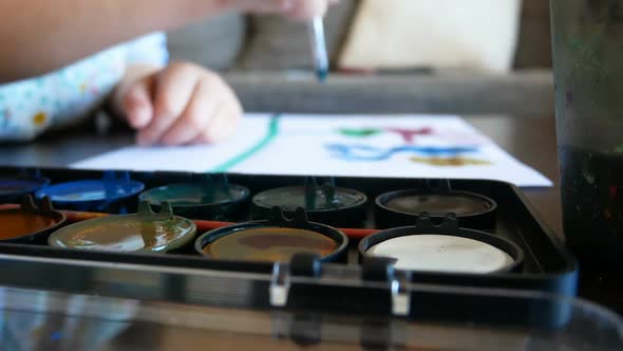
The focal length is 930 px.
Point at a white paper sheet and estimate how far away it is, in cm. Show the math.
Location: (337, 152)
Edge pixels: (71, 165), (548, 182)
Span in the image = √((548 - 71)² + (182 - 165)²) = 477 px
Actual span ≈ 17.1 cm
Depth = focal length × actual span / span in the image = 930 × 17.1 / 477 = 33.3 cm
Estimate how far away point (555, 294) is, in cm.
19.1
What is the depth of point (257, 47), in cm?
66.6
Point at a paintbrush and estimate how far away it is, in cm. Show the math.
Location: (319, 49)
Edge pixels: (316, 17), (322, 80)
Span in the image = √((322 - 316)² + (80 - 17)²) = 63 px
Actual span ≈ 3.3 cm
Depth = focal length × actual span / span in the image = 930 × 3.3 / 63 = 48.7 cm
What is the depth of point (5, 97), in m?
0.37
